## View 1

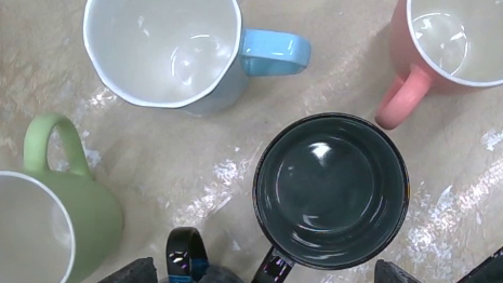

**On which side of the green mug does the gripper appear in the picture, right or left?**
Right.

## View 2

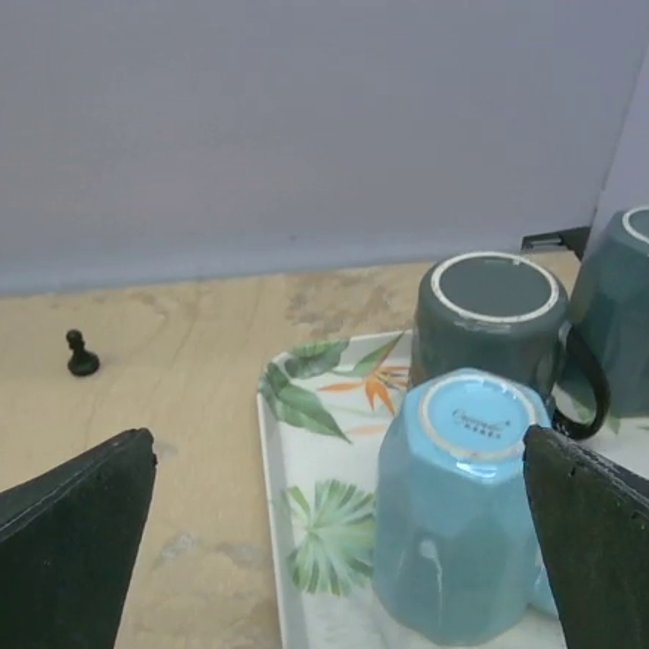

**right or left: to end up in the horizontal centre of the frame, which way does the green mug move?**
Left.

